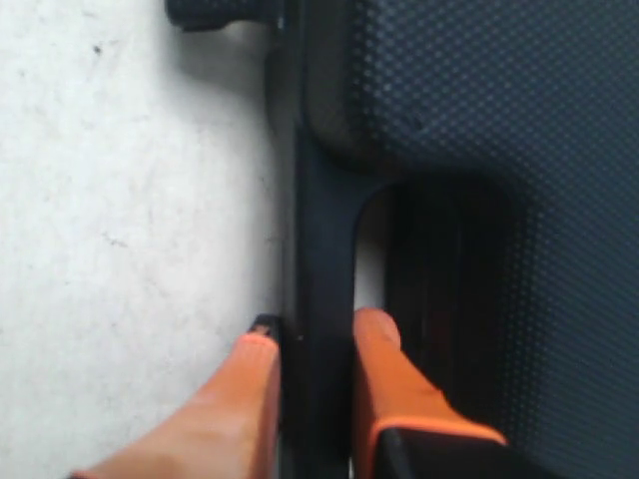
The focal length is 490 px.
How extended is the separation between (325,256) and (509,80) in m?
0.048

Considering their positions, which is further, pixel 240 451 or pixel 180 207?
pixel 180 207

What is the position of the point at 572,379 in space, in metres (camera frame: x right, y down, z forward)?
(0.052, 0.033, 0.102)

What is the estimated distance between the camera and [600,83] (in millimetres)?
98

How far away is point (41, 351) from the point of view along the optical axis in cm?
11.6

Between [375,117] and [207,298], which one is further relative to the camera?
[207,298]

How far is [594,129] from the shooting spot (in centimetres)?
9.8

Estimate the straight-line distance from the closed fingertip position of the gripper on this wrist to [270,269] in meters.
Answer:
0.025

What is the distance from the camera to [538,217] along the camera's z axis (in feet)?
0.317

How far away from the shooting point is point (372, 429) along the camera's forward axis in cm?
7.1

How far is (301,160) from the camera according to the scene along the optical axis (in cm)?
9.6

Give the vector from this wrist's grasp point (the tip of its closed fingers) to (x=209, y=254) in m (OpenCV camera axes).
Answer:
(-0.027, -0.022, 0.006)

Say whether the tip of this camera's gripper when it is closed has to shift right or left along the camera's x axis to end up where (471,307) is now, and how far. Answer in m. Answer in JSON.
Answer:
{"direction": "right", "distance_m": 0.033}

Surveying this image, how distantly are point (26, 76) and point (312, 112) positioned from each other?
0.207 feet

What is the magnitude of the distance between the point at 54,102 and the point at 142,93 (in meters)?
0.018

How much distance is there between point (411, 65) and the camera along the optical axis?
0.284 ft

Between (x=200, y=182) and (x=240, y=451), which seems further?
(x=200, y=182)

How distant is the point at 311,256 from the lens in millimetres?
98

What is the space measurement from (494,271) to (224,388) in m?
0.058

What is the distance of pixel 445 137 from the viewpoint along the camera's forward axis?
0.089m

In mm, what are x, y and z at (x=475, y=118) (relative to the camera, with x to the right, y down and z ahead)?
(29, -18, 91)

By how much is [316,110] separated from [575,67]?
5.1 centimetres

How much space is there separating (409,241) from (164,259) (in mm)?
62

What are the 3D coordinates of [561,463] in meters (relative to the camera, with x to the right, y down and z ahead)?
(0.050, 0.051, 0.103)
